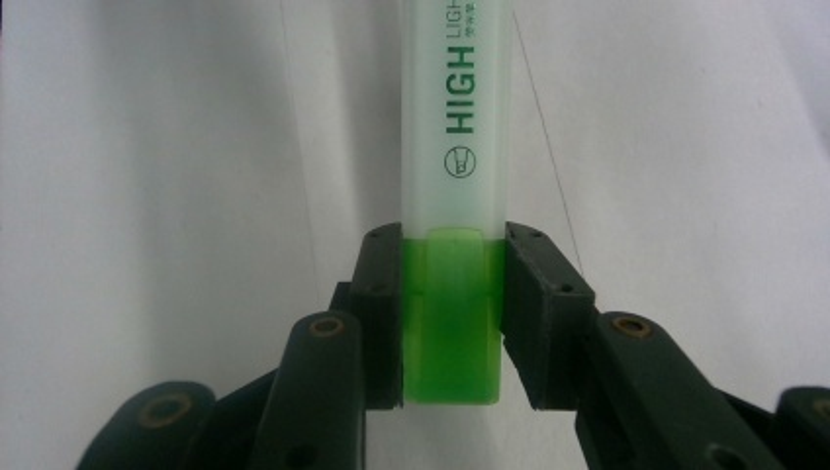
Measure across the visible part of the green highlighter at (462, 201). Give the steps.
True span ≈ 1.9 cm
Edges: (404, 201), (504, 201)
Span in the image = 504 − 404 = 100 px
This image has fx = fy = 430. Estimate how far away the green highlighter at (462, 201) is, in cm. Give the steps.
Depth = focal length × true span / span in the image = 430 × 1.9 / 100 = 8.2 cm
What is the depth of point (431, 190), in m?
0.081
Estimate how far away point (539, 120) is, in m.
0.162
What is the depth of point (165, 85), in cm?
16.0
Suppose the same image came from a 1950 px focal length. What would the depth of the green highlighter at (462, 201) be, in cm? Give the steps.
Depth = focal length × true span / span in the image = 1950 × 1.9 / 100 = 37.0 cm
